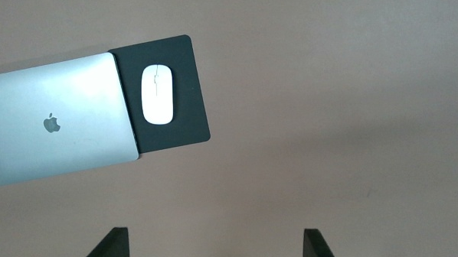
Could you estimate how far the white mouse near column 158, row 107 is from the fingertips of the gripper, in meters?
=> 0.431 m.
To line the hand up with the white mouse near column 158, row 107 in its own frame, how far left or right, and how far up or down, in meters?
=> Left 0.134 m, up 0.073 m.
